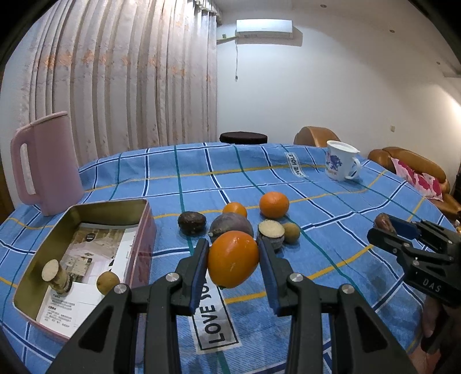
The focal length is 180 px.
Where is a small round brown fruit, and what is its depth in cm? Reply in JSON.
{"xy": [107, 282], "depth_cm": 12.4}
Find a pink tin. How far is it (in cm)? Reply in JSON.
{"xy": [86, 206], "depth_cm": 20.3}
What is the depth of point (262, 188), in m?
0.366
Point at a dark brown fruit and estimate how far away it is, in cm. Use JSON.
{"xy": [192, 223], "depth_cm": 22.4}
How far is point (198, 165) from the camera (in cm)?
42.1
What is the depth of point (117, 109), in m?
0.927
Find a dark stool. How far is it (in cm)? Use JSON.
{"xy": [243, 137], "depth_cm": 207.4}
